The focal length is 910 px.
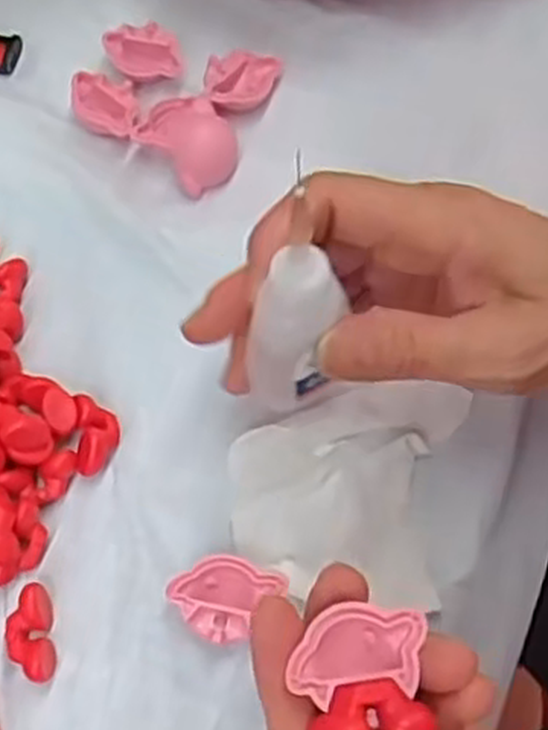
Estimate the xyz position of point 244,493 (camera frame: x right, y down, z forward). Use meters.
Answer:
(-0.011, 0.046, 0.328)

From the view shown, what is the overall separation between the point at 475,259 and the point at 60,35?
0.236 metres

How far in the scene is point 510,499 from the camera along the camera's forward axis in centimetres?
33.5

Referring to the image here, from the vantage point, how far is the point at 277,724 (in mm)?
238

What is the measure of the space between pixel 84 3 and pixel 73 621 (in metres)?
0.275

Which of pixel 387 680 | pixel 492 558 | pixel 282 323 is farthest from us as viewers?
pixel 492 558

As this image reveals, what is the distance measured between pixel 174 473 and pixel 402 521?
0.082 m

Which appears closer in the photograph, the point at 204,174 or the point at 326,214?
the point at 326,214

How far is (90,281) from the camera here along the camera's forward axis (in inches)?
14.19

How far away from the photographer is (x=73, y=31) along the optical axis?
1.340 ft

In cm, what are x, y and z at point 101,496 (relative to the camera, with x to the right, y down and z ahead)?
(-6.4, 4.8, 32.9)

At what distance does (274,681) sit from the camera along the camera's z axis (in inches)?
9.38

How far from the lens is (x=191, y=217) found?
370 millimetres

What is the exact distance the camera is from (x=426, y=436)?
1.105 ft

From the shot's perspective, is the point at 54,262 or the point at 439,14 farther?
the point at 439,14

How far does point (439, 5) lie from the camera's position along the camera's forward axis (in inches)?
16.56

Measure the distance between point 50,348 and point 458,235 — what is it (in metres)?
0.164

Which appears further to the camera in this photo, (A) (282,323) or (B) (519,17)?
(B) (519,17)

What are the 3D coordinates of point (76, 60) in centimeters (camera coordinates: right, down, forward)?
(-8.9, -13.7, 40.4)

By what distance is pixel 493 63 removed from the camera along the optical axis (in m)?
0.411

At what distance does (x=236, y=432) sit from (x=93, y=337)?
2.72 inches

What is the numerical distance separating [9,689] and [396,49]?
0.304 metres

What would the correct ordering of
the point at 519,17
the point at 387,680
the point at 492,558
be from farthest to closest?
the point at 519,17
the point at 492,558
the point at 387,680
